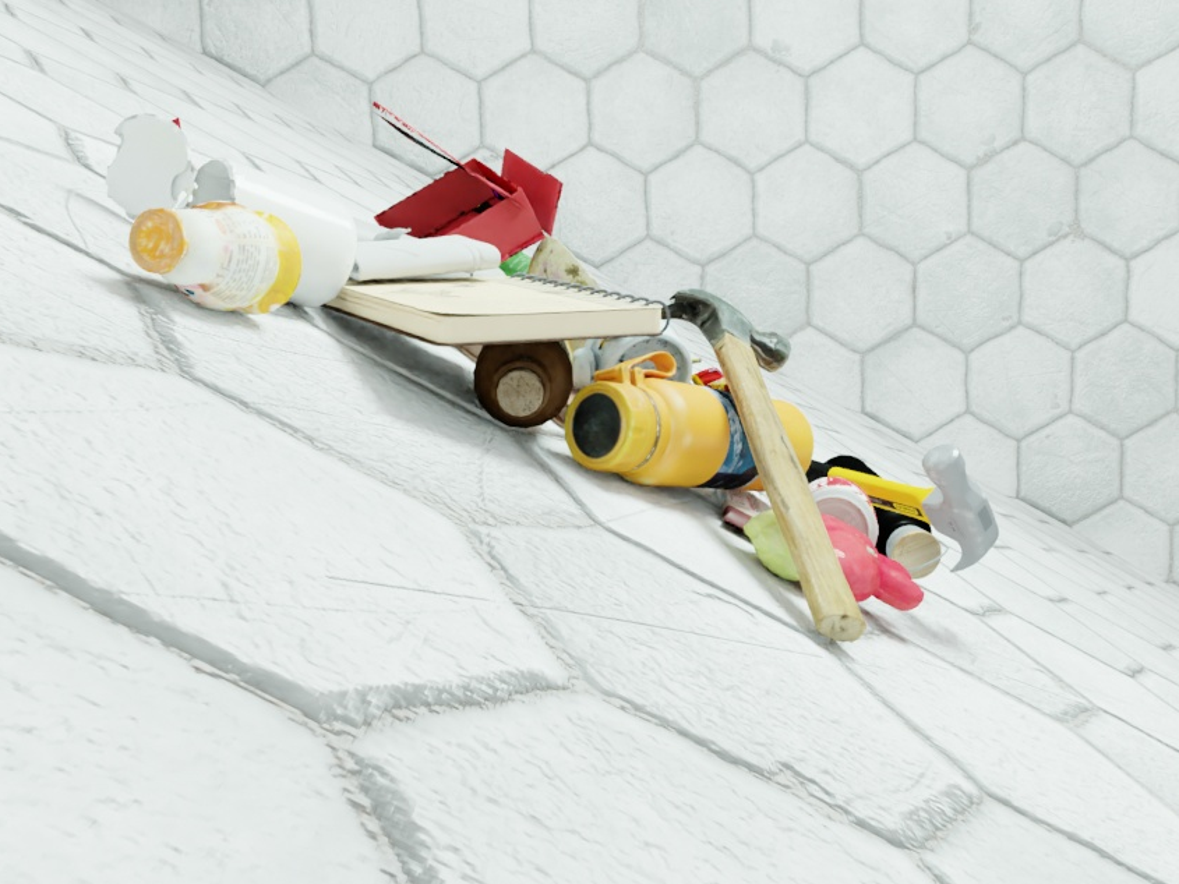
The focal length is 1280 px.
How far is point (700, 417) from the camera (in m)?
0.907
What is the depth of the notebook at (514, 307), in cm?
86.7
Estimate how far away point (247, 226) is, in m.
0.818
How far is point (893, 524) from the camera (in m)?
1.123
